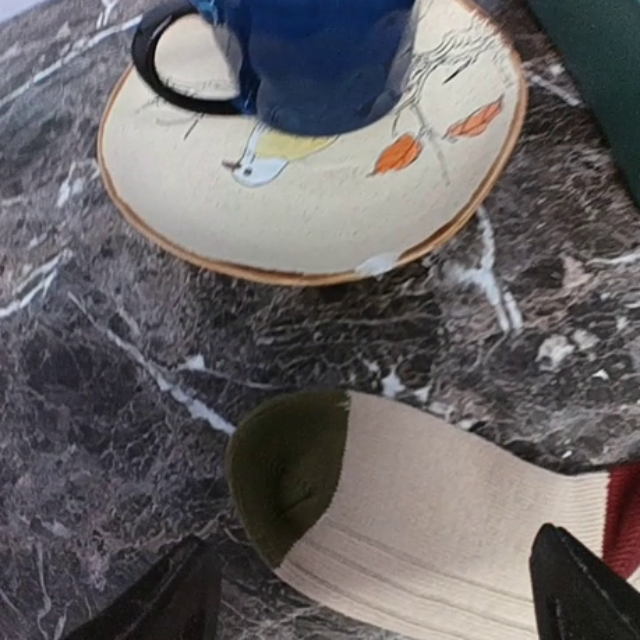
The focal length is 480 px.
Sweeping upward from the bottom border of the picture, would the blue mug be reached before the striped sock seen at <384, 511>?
no

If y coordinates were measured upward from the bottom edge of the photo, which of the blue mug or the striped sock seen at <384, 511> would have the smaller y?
the striped sock

